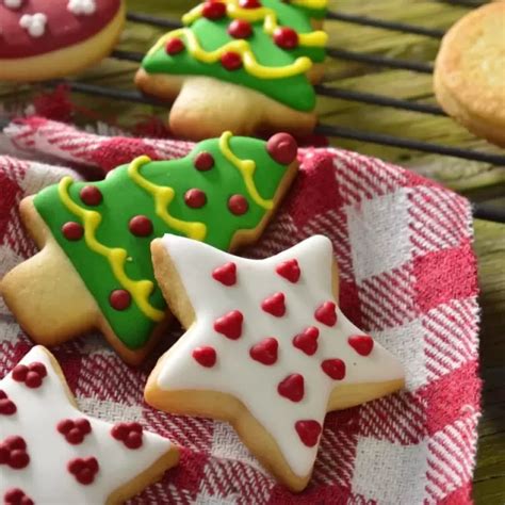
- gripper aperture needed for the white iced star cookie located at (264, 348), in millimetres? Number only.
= 70
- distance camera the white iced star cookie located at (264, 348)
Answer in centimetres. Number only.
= 39
